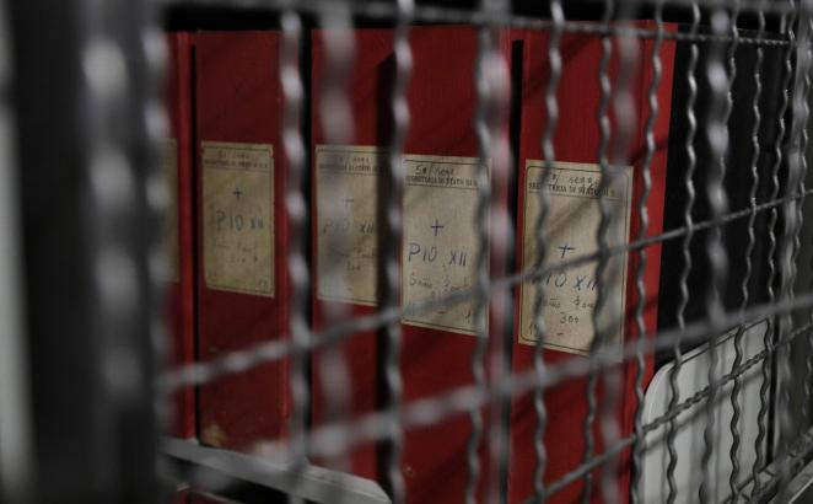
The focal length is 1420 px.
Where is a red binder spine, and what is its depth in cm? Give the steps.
Position in the image: (348, 232)
Endpoints: (344, 468), (359, 30)
Size in the image = √((359 − 344)² + (468 − 30)²) = 438 px
Physical size ≈ 33.4 cm
Distance from the camera = focal length × physical size / size in the image = 1420 × 33.4 / 438 = 108.3 cm
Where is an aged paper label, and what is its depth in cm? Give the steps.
Position in the image: (569, 246)
Endpoints: (574, 162), (574, 352)
Size in the image = 352 − 162 = 190 px
Physical size ≈ 13.2 cm
Distance from the camera = focal length × physical size / size in the image = 1420 × 13.2 / 190 = 98.7 cm
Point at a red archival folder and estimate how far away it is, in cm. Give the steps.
Position in the image: (571, 240)
Endpoints: (560, 502), (597, 37)
Size in the image = √((597 − 560)² + (502 − 37)²) = 466 px
Physical size ≈ 32.6 cm
Distance from the camera = focal length × physical size / size in the image = 1420 × 32.6 / 466 = 99.3 cm
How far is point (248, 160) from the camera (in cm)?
114.2
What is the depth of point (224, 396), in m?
1.19
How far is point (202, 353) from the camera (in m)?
1.20
